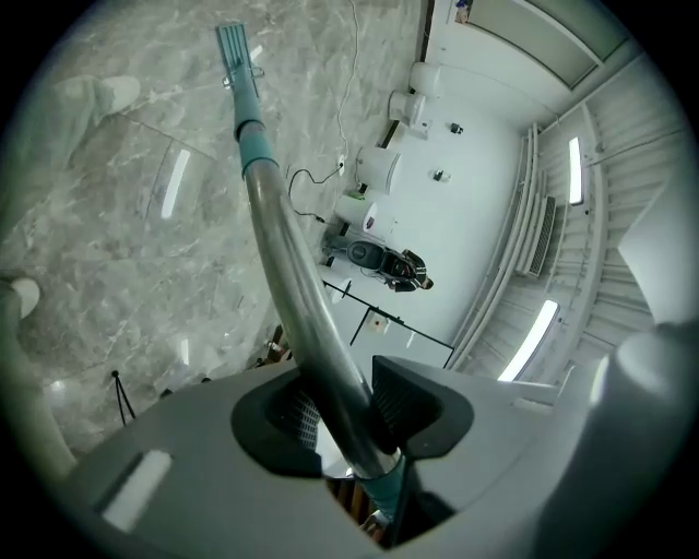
Question: Please tell me whether the surface at [216, 364] or the surface at [433, 358] is farther from the camera.
Answer: Of the surface at [216, 364] and the surface at [433, 358], the one sitting further away is the surface at [433, 358].

Question: Tell me how far into the scene the surface at [356, 252] sits, measured from the camera.
Answer: In camera coordinates, the surface at [356, 252] has a depth of 6.4 feet.

Question: Find the distance between the surface at [427, 189] and the camera.
Answer: The surface at [427, 189] lies at roughly 7.7 feet from the camera.

Question: How far apart are the surface at [356, 252] and the surface at [433, 358] in real space, point to point?
Answer: distance from the surface at [356, 252] to the surface at [433, 358] is roughly 4.6 feet

